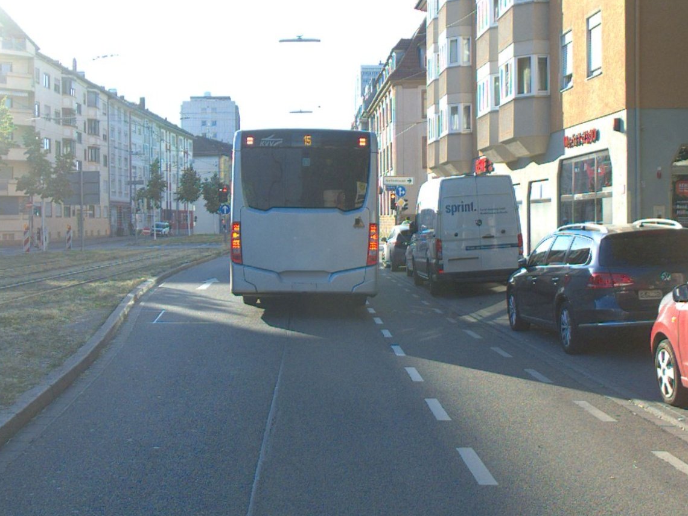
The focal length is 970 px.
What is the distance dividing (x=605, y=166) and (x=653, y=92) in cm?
513

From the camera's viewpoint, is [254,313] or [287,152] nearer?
[287,152]

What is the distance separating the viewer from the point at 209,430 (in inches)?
292

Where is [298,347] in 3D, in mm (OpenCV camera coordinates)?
(-585, 1100, 12565)

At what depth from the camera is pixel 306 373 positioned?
10.5 meters

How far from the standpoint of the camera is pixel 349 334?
1443 centimetres

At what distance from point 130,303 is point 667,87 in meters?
13.8

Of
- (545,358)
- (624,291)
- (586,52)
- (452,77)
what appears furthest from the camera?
(452,77)

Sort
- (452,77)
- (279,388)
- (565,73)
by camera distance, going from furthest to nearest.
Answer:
(452,77) → (565,73) → (279,388)

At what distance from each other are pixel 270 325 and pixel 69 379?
21.2 feet

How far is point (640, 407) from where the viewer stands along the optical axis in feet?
28.4

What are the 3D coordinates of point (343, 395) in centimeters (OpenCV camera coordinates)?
(-1, 121, 906)

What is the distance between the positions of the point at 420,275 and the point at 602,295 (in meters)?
14.4

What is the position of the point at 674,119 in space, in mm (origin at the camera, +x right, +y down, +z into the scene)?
(7845, -3150, 23412)

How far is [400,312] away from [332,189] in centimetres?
299

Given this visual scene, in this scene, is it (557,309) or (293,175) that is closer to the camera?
(557,309)

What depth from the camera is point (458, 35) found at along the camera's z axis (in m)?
42.4

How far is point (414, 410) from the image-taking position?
843 cm

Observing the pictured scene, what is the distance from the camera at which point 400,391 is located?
9.26m

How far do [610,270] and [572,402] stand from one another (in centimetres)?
265

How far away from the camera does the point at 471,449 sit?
22.9 ft

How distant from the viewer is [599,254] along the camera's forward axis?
11356 mm

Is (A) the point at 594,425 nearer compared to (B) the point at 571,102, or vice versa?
(A) the point at 594,425
